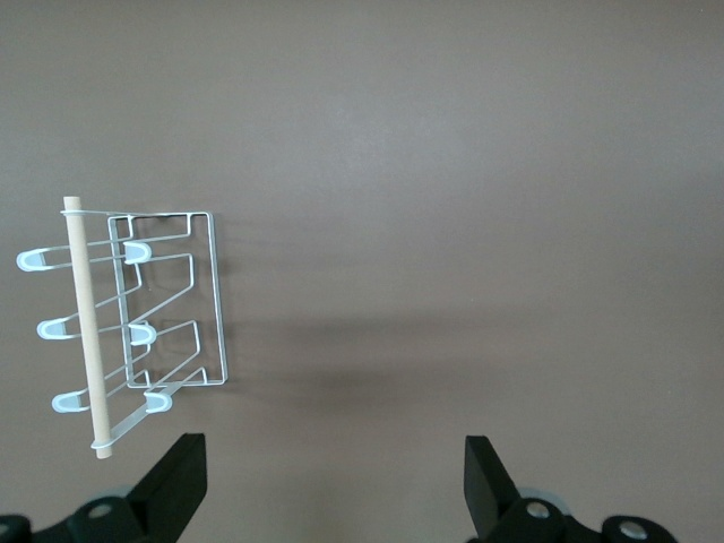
<question>How far are the gripper fingertips from the rack at [141, 328]?
A: 33.1 centimeters
B: 66.6 centimeters</question>
<answer>A</answer>
